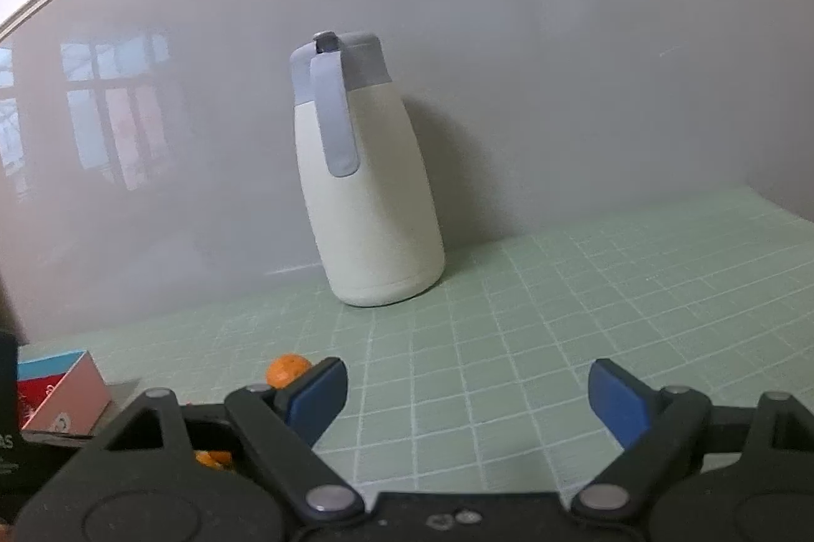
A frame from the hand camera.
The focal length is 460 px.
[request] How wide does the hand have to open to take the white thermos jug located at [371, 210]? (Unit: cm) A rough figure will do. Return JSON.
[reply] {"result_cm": 12}
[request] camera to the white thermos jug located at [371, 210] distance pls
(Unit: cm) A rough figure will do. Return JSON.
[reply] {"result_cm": 41}
